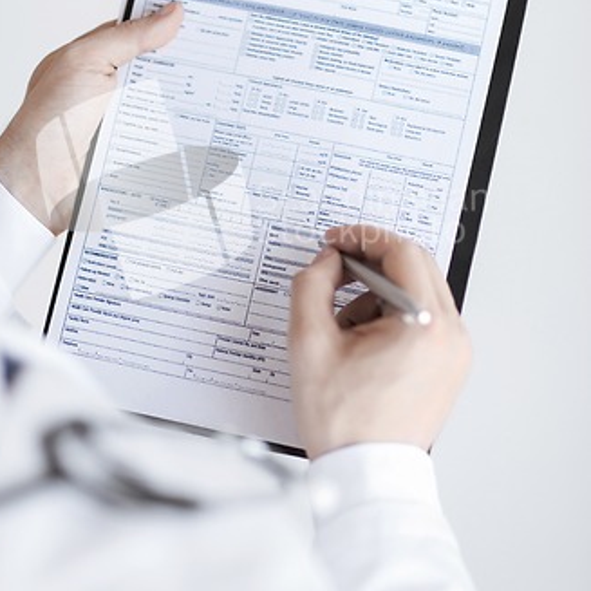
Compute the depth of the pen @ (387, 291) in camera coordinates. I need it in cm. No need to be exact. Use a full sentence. The depth at the pen @ (387, 291) is 82 centimeters.
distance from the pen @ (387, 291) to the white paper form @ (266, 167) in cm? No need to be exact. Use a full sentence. Between the pen @ (387, 291) and the white paper form @ (266, 167), the distance is 12 centimeters.
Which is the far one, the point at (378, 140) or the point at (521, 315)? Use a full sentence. Between the point at (378, 140) and the point at (521, 315), the greater distance from the camera belongs to the point at (521, 315).
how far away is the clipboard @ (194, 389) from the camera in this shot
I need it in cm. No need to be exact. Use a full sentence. The z-distance from the camera to the clipboard @ (194, 389) is 89 centimeters.
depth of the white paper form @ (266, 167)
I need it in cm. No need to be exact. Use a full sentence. The white paper form @ (266, 167) appears at a camera distance of 91 centimeters.
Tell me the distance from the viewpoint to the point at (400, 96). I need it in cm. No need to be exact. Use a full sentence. Looking through the camera, the point at (400, 96) is about 90 centimeters away.
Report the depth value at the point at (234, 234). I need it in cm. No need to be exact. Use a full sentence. In this image, the depth of the point at (234, 234) is roughly 90 centimeters.
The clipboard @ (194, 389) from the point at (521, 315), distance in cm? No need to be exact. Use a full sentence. The distance from the clipboard @ (194, 389) to the point at (521, 315) is 30 centimeters.
